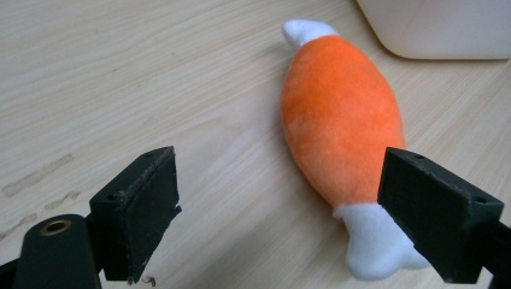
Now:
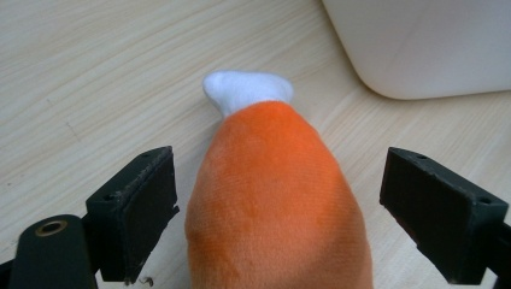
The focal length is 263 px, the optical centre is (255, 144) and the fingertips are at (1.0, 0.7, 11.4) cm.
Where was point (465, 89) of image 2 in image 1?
[455, 54]
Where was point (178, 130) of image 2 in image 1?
[255, 64]
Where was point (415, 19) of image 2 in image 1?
out of view
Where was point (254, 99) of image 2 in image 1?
[322, 34]
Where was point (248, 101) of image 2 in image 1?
[318, 35]
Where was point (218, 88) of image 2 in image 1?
[296, 28]
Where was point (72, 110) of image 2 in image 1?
[175, 45]
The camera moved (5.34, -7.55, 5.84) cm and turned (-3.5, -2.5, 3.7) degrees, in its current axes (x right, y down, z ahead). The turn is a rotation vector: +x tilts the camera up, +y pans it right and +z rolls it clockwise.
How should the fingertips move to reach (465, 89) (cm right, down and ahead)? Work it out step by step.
In image 1: (455, 54)
Lens distortion: small
With the camera's turn undone = (455, 54) rotated by (3.5, 2.5, -3.7) degrees = (472, 18)
Parallax in y = 18 - 89 = -71 px
Pixels from centre = 18 - 144 = -126 px
Depth = (focal length * move down - pixels from centre * move ahead) / parallax = (263 * (-7.55) - (-126) * 5.84) / (-71) = (-1985.65 - (-735.84)) / (-71) = -1249.81 / (-71) = 17.6 cm
Right of the camera ≈ 14.3 cm
Down from the camera ≈ -3.7 cm
Offset = (right, down, depth) - fingertips = (14.3, -3.7, 17.6) - (1.0, 0.7, 11.4) = (13.3, -4.4, 6.2) cm
Would closing now pinch that exact spot? no
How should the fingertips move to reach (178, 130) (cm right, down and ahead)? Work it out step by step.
In image 1: (255, 64)
Lens distortion: small
With the camera's turn undone = (255, 64) rotated by (3.5, 2.5, -3.7) degrees = (261, 46)
Parallax in y = 46 - 130 = -84 px
Pixels from centre = 46 - 144 = -98 px
Depth = (focal length * move down - pixels from centre * move ahead) / parallax = (263 * (-7.55) - (-98) * 5.84) / (-84) = (-1985.65 - (-572.32)) / (-84) = -1413.33 / (-84) = 16.8 cm
Right of the camera = (x - centre x) * depth / focal length = (178 - 255) * 16.8 / 263 = -4.9 cm
Down from the camera = (y - centre y) * depth / focal length = (130 - 144) * 16.8 / 263 = -0.9 cm
Offset = (right, down, depth) - fingertips = (-4.9, -0.9, 16.8) - (1.0, 0.7, 11.4) = (-5.9, -1.6, 5.4) cm
Would closing now pinch that exact spot? no
